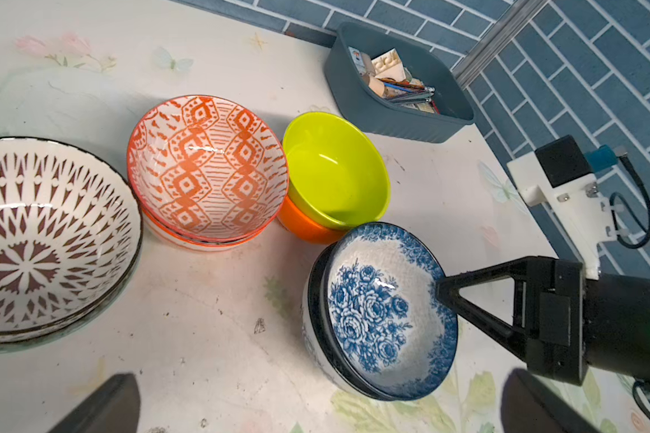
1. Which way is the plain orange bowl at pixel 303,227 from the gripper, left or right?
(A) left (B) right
A
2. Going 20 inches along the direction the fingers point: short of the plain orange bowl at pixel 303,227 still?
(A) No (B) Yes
A
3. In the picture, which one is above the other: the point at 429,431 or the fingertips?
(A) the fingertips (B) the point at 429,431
A
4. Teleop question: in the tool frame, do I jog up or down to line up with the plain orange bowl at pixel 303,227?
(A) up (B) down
B
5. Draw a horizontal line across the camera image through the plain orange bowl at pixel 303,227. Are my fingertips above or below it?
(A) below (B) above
A
